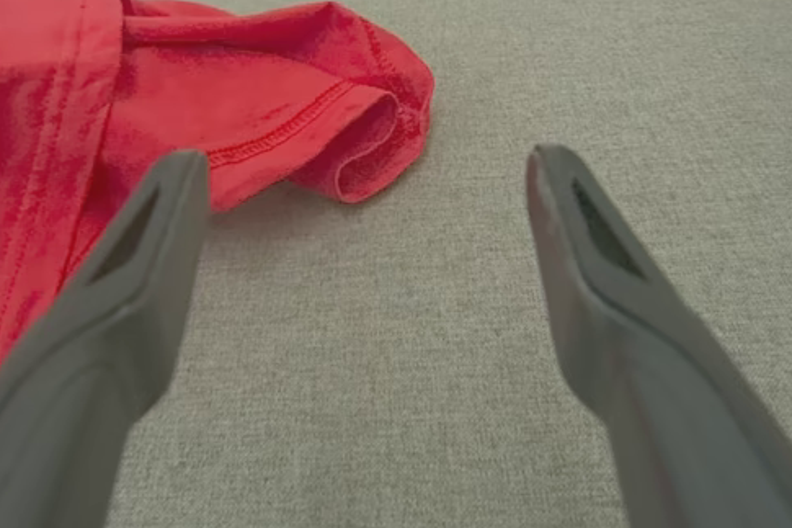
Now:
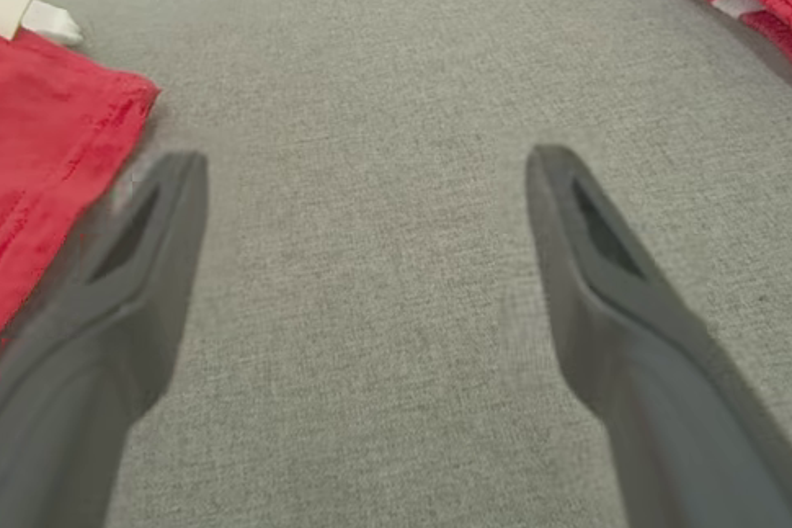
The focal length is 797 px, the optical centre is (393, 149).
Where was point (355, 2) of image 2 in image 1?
[526, 28]
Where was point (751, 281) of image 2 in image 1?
out of view
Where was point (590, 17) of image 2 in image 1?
[791, 71]
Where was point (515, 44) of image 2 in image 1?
[708, 94]
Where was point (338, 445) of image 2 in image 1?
out of view
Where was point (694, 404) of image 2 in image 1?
on the gripper
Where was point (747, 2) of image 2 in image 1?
out of view
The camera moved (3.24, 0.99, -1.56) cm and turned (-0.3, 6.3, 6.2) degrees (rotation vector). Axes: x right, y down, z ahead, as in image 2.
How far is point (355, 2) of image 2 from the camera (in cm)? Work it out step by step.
In image 1: (526, 28)
Lens distortion: small
With the camera's turn undone = (526, 28) rotated by (0.3, -6.3, -6.2) degrees = (424, 16)
Disparity in x = 424 - 355 = 69 px
Pixels from centre = 424 - 393 = 31 px
Depth = (focal length · move right - pixels from centre · move ahead) / disparity = (797 · 3.24 - 31 · (-1.56)) / 69 = (2582.28 - (-48.36)) / 69 = 2630.64 / 69 = 38.1 cm
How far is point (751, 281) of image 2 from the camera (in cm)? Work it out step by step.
In image 1: out of view, so can't triangulate
Depth by eye ≈ 22.1 cm
